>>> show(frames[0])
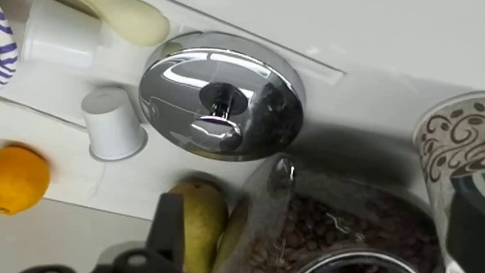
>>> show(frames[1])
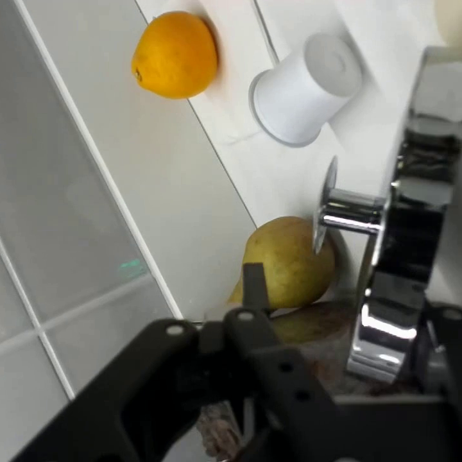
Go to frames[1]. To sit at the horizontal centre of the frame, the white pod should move left.
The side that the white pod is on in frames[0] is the left.
